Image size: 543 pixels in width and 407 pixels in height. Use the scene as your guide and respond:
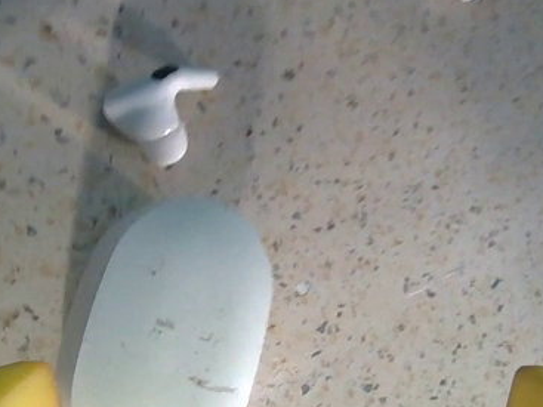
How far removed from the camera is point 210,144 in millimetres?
155

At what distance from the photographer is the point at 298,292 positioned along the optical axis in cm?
16.7

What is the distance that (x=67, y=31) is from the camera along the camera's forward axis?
0.137 metres

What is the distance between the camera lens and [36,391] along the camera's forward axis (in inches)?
3.44

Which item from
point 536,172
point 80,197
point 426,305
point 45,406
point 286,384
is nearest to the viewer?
point 45,406

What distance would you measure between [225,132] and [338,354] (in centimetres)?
7.4

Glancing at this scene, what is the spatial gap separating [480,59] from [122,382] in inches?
6.85

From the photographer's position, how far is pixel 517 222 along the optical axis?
0.722ft

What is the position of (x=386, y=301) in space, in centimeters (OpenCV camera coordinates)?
(3.7, 3.1, 18.4)

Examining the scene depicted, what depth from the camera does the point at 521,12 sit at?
23.1 cm

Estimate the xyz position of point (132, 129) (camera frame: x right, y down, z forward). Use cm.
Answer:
(-3.3, -1.7, 13.5)

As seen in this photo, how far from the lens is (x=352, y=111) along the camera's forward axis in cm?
18.2

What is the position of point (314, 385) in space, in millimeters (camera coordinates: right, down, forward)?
(12, 52, 168)

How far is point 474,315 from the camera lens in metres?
0.204

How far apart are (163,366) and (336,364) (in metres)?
0.070

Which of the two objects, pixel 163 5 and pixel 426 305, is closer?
pixel 163 5

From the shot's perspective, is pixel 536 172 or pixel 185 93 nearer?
pixel 185 93

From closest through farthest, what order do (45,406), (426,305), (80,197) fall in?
(45,406) → (80,197) → (426,305)

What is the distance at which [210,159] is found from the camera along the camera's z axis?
0.509 feet

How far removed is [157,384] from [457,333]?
0.121 meters

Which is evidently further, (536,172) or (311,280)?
(536,172)

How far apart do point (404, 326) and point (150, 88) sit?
0.112 meters

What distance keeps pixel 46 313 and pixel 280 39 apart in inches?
3.88
